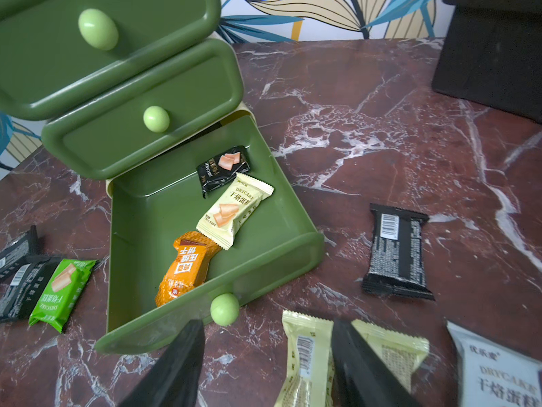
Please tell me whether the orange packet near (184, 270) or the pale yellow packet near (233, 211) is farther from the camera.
The pale yellow packet is deeper.
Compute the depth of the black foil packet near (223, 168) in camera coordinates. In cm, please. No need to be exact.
The camera is 30 cm from the black foil packet near (223, 168).
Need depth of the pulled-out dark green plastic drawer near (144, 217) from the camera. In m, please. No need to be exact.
It's roughly 0.30 m from the lens.
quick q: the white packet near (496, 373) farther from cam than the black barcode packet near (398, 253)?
No
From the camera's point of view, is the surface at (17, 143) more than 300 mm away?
Yes
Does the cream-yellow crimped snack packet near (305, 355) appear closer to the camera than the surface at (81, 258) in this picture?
Yes
